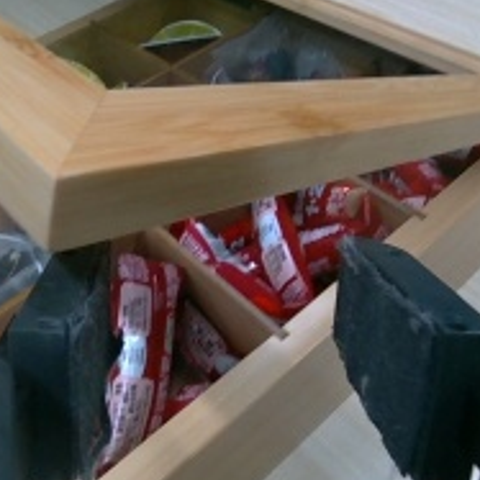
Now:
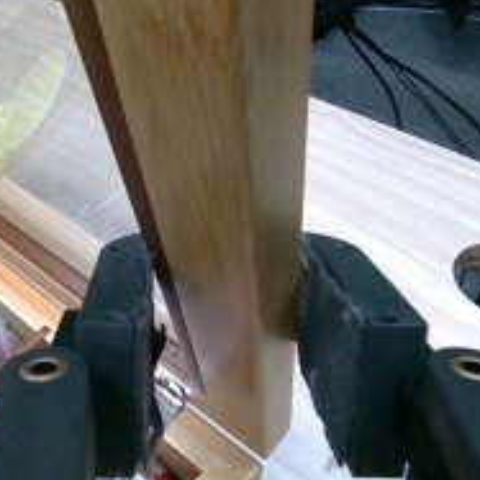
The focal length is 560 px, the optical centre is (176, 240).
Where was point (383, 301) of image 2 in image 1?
on the gripper
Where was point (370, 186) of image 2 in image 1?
out of view
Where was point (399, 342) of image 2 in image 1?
on the gripper
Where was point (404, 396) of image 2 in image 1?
on the gripper
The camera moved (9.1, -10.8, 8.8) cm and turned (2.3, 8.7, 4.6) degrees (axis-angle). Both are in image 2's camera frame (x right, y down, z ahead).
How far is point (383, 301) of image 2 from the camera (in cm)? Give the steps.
In image 1: it moves with the camera, so can't triangulate
Estimated depth ≈ 7.7 cm
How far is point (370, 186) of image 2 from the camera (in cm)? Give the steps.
In image 1: out of view, so can't triangulate
Estimated depth ≈ 33.3 cm
